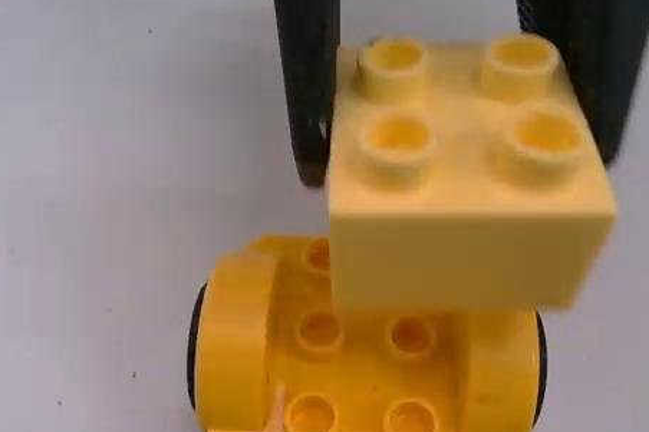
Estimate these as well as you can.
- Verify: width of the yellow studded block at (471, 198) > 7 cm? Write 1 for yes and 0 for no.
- 0
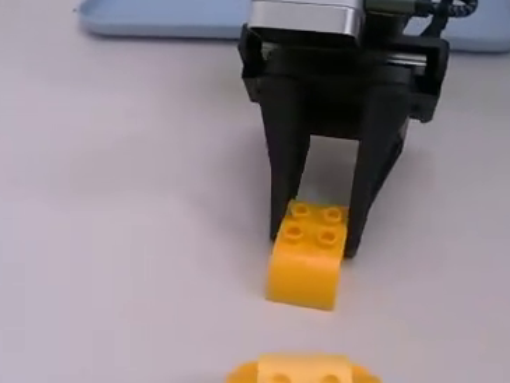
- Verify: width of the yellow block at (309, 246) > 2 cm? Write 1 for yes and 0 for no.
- 1
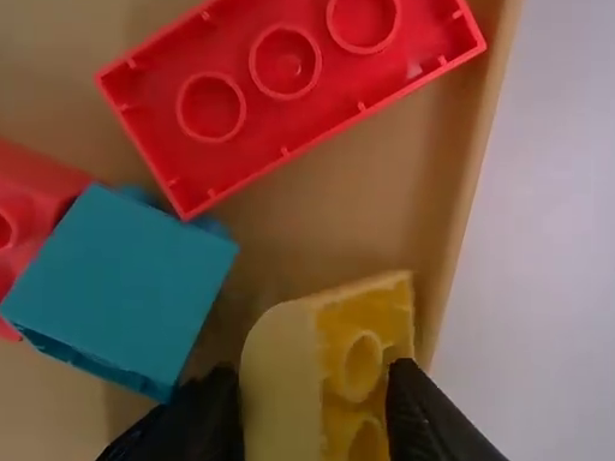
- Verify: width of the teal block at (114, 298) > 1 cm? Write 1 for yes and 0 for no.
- 1
